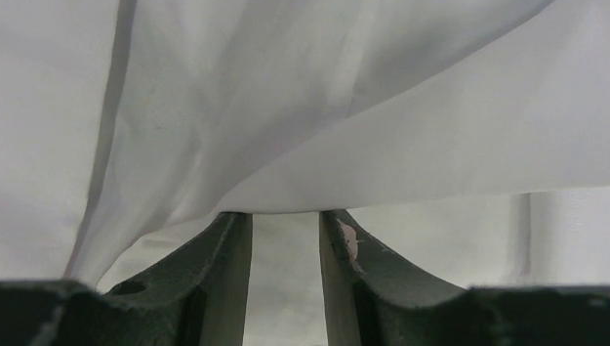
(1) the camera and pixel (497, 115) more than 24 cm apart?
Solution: no
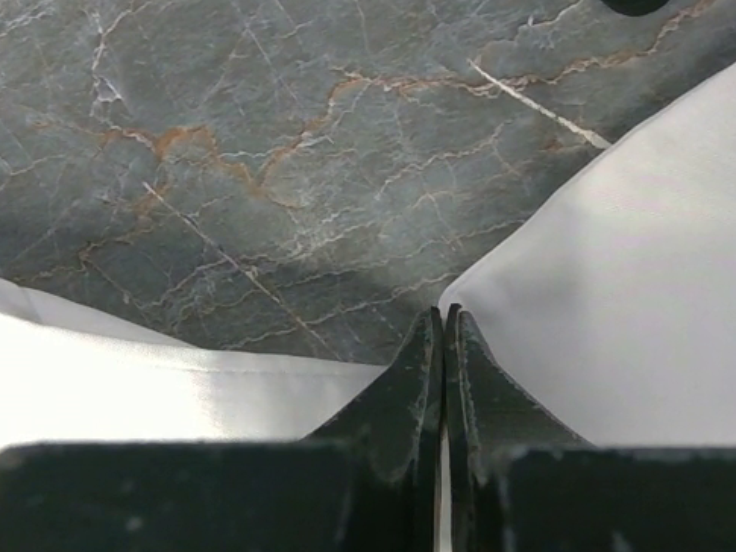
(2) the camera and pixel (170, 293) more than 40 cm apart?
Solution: no
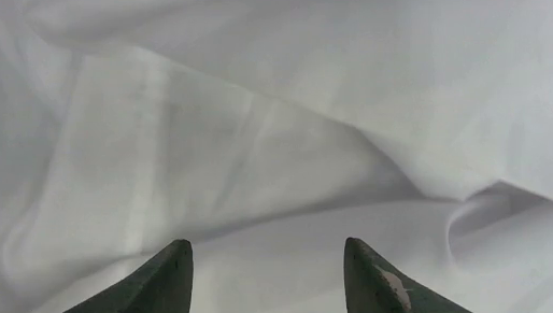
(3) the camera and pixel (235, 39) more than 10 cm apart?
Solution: yes
